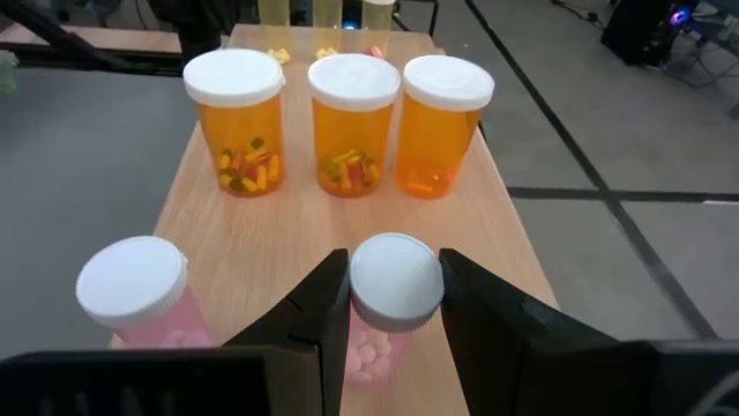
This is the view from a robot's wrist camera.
Point to the board, then give the depth in meters.
column 290, row 247, 0.19m

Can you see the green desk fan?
nope

Find the depth of the point at column 569, row 259. Measure in meters. Tell me briefly.
Somewhere near 1.37m.

Point to any orange bottles, then give the depth in meters.
column 352, row 120, 0.18m

Distance of the point at column 173, row 166 from the lens in meters? Tell me briefly.
0.44m from the camera.

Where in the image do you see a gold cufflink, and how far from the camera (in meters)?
I'd need a view that shows the gold cufflink, and this one doesn't.

